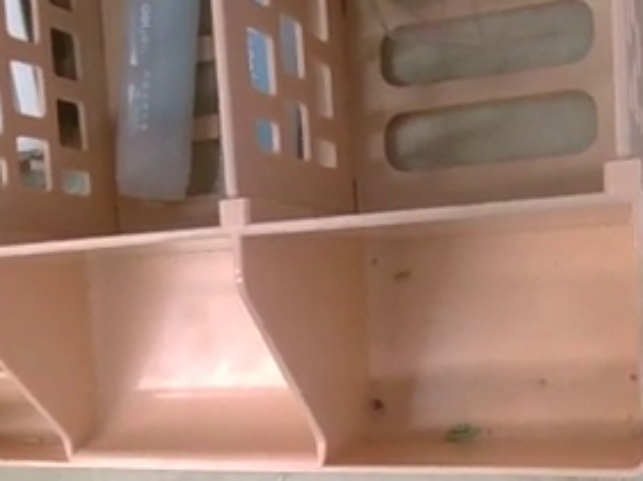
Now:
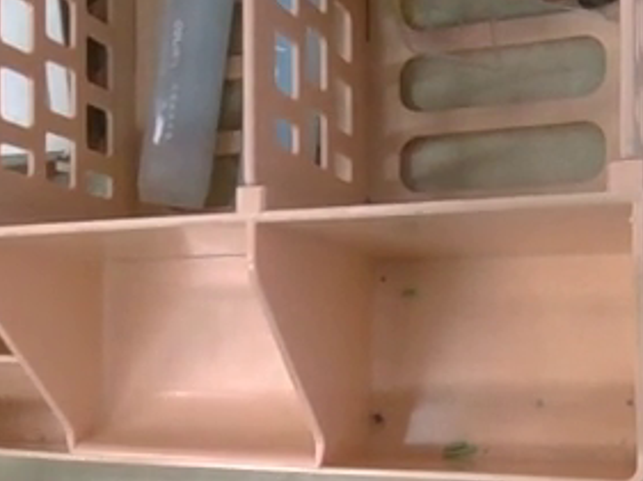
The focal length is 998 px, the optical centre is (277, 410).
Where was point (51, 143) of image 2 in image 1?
[22, 145]
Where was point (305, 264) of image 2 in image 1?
[294, 266]
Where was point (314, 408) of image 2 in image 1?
[313, 410]
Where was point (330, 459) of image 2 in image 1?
[332, 457]
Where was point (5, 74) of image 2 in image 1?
out of view
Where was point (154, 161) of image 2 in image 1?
[131, 152]
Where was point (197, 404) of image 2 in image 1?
[195, 404]
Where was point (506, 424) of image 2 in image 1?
[509, 405]
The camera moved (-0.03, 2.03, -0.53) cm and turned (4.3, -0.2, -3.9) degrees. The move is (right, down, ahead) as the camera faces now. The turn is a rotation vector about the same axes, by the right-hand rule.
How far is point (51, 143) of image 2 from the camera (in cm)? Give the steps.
Same point in image 1: (22, 145)
Lens distortion: small
Without the rotation = (22, 145) rotated by (-4.3, 0.2, 3.9) degrees = (46, 208)
Disparity in y = 208 − 143 = 65 px
Pixels from centre = 208 − 410 = -202 px
Depth = (focal length × move down − pixels from centre × move ahead) / disparity = (998 × 2.03 − (-202) × (-0.53)) / 65 = (2025.94 − 107.06) / 65 = 1918.88 / 65 = 29.5 cm
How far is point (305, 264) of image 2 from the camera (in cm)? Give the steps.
Same point in image 1: (294, 266)
Lens distortion: small
Without the rotation = (294, 266) rotated by (-4.3, 0.2, 3.9) degrees = (304, 343)
Disparity in y = 343 − 264 = 79 px
Pixels from centre = 343 − 410 = -67 px
Depth = (focal length × move down − pixels from centre × move ahead) / disparity = (998 × 2.03 − (-67) × (-0.53)) / 79 = (2025.94 − 35.51) / 79 = 1990.43 / 79 = 25.2 cm
